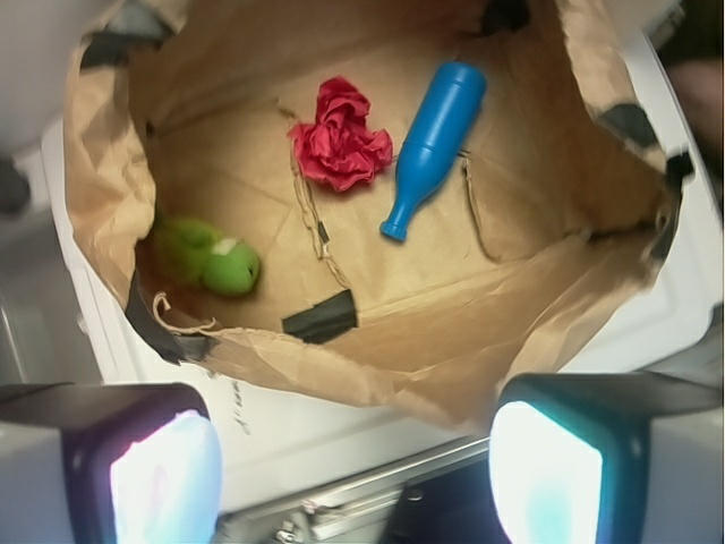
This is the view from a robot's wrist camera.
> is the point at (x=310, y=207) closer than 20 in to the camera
yes
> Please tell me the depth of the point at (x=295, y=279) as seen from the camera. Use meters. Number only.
0.239
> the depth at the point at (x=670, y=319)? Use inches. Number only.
9.2
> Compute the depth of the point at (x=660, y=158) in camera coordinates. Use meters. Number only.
0.118
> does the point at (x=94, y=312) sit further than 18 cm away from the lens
yes
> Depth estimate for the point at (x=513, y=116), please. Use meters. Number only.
0.240
